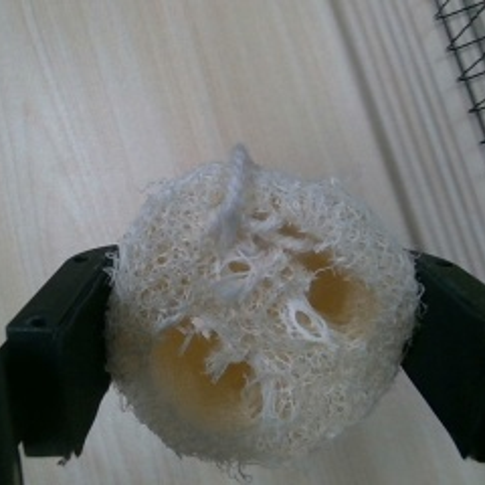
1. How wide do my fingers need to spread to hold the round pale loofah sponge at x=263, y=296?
I'd say 5.2 cm.
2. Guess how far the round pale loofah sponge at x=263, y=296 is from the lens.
About 7.0 cm.
